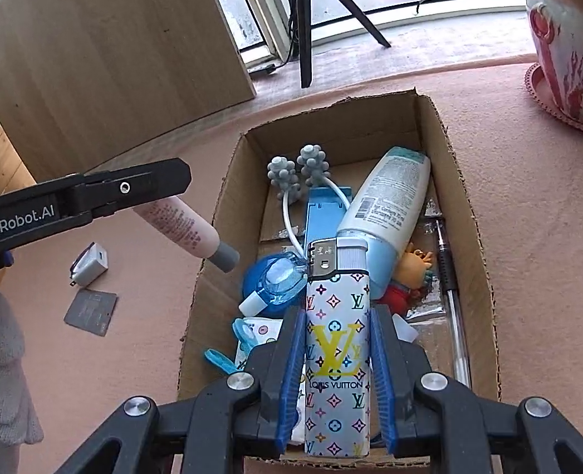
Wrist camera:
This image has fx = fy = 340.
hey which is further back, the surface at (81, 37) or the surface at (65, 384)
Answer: I think the surface at (81, 37).
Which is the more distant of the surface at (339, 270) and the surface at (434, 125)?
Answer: I think the surface at (434, 125).
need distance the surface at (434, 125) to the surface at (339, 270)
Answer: Looks like 17.5 cm.
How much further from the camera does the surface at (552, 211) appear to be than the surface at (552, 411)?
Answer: The surface at (552, 211) is 15.7 cm farther back.
